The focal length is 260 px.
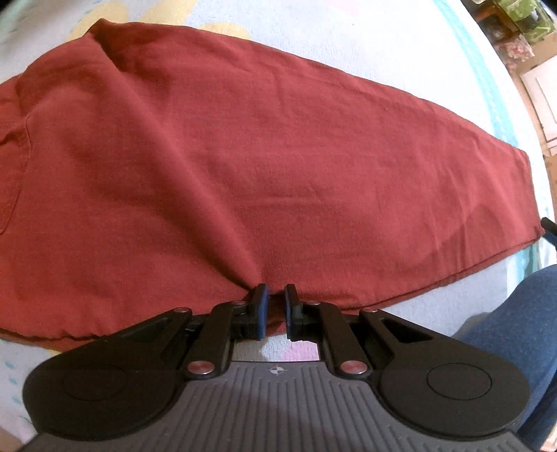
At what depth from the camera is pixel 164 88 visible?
0.14 m

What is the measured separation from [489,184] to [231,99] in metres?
0.28

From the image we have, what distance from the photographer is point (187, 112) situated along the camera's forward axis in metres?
0.14

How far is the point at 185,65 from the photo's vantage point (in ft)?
0.46

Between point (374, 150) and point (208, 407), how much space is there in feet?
0.63

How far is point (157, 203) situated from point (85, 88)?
0.10 meters

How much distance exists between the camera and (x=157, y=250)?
0.447ft

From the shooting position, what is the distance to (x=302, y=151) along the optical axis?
6.46 inches

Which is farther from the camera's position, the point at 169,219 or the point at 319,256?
the point at 319,256

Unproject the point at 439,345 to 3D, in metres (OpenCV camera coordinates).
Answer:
(0.048, 0.032, 0.064)

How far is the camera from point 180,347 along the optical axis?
0.07m

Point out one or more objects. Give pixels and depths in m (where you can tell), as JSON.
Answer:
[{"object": "pants", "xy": [243, 167], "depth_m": 0.153}, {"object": "blue-clad leg", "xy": [518, 347]}]

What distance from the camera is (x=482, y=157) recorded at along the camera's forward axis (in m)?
0.23

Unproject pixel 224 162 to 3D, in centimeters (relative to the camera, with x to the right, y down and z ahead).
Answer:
(-3.4, -4.6, 15.0)

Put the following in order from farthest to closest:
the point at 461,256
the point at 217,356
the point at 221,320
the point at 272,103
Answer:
the point at 461,256, the point at 272,103, the point at 221,320, the point at 217,356

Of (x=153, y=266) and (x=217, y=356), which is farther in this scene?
(x=153, y=266)

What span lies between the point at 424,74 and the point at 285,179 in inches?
9.12

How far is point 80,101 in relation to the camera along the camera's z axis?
11.5 cm
